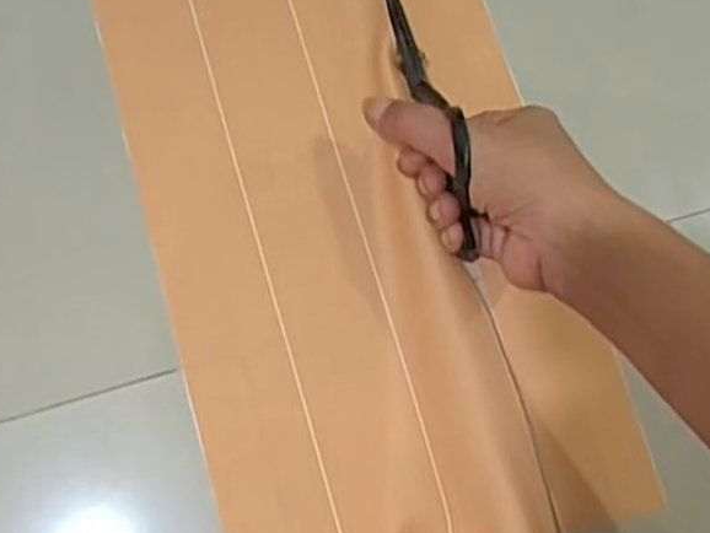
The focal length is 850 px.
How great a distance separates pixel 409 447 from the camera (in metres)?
0.464

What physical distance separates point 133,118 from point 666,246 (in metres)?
0.308

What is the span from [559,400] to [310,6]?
0.277 meters

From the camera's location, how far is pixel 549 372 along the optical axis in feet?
1.576

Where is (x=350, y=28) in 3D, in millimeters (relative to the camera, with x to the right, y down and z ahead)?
(-3, -146, 513)

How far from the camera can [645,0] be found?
577mm

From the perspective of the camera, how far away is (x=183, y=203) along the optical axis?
49.0 centimetres

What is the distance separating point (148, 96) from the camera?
1.644 ft

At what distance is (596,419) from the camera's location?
1.564 feet

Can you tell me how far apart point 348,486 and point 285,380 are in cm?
6.7

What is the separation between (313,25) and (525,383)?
0.248 metres

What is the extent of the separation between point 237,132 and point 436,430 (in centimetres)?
20.7

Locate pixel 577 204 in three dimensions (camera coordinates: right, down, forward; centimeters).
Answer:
(10.0, -2.8, 38.4)

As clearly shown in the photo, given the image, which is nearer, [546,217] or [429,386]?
[546,217]

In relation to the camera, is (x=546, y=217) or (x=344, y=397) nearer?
(x=546, y=217)

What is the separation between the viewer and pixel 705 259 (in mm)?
363

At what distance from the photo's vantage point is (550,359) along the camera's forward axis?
482mm

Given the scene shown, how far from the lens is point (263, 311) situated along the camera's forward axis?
48.1 centimetres

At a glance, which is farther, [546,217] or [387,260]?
[387,260]

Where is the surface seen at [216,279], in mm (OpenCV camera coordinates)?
(-79, 7, 483)

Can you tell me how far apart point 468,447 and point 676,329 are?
137 mm
